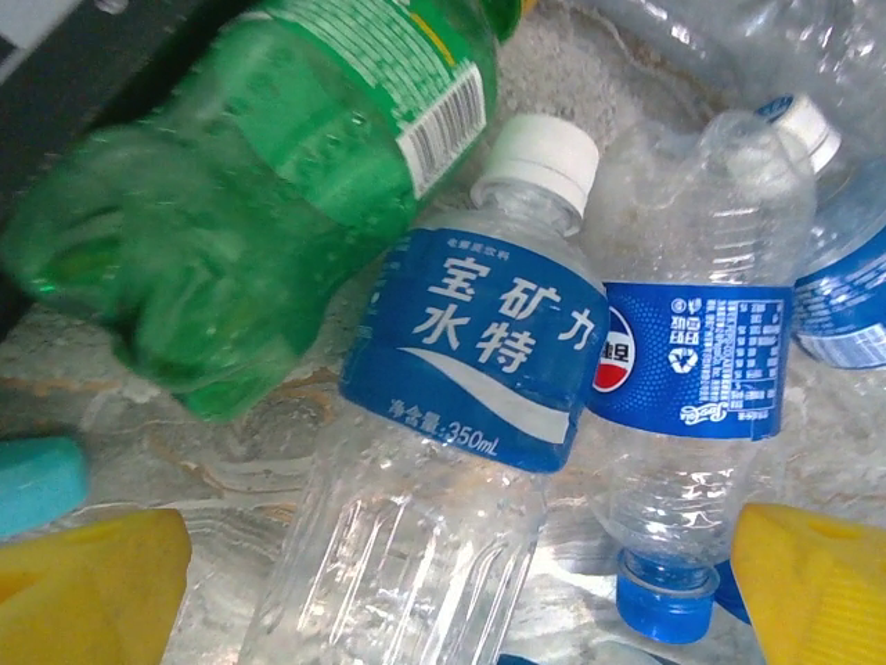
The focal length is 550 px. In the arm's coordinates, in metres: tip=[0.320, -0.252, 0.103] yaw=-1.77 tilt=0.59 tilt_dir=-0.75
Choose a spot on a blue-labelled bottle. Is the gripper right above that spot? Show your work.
Blue-labelled bottle: at (402, 568)
Going straight down, the gripper lands at: (420, 503)
Error right in the image ≈ -0.003 m
Error up in the image ≈ -0.014 m
Image right, in the arm's axes = (cos(yaw), sin(yaw)) = (cos(-1.77), sin(-1.77)) = (-0.198, -0.980)
Image up, in the arm's axes = (-sin(yaw), cos(yaw)) = (0.980, -0.198)
Move = error right × image right + error up × image up = -0.003 × (-0.198, -0.980) + (-0.014) × (0.980, -0.198) = (-0.013, 0.006) m
New position = tip + move = (0.320, -0.252) + (-0.013, 0.006) = (0.307, -0.246) m
Length of the move = √((-0.013)² + 0.006²) = 0.014 m
Lined up (within 0.02 m)? 0.014 < 0.02, so yes
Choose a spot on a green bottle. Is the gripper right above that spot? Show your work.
Green bottle: at (201, 229)
Going straight down, the gripper lands at: (420, 503)
Error right in the image ≈ -0.042 m
Error up in the image ≈ 0.054 m
Image right, in the arm's axes = (cos(yaw), sin(yaw)) = (cos(-1.77), sin(-1.77)) = (-0.198, -0.980)
Image up, in the arm's axes = (-sin(yaw), cos(yaw)) = (0.980, -0.198)
Move = error right × image right + error up × image up = -0.042 × (-0.198, -0.980) + 0.054 × (0.980, -0.198) = (0.061, 0.030) m
New position = tip + move = (0.320, -0.252) + (0.061, 0.030) = (0.381, -0.222) m
Length of the move = √(0.061² + 0.030²) = 0.068 m
Lined up (within 0.02 m)? 0.068 ≥ 0.02, so no
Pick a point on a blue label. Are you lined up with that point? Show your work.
Blue label: at (481, 338)
Going straight down, the gripper lands at: (420, 503)
Error right in the image ≈ 0.012 m
Error up in the image ≈ 0.035 m
Image right, in the arm's axes = (cos(yaw), sin(yaw)) = (cos(-1.77), sin(-1.77)) = (-0.198, -0.980)
Image up, in the arm's axes = (-sin(yaw), cos(yaw)) = (0.980, -0.198)
Move = error right × image right + error up × image up = 0.012 × (-0.198, -0.980) + 0.035 × (0.980, -0.198) = (0.032, -0.019) m
New position = tip + move = (0.320, -0.252) + (0.032, -0.019) = (0.352, -0.271) m
Length of the move = √(0.032² + (-0.019)²) = 0.037 m
Lined up (within 0.02 m)? 0.037 ≥ 0.02, so no
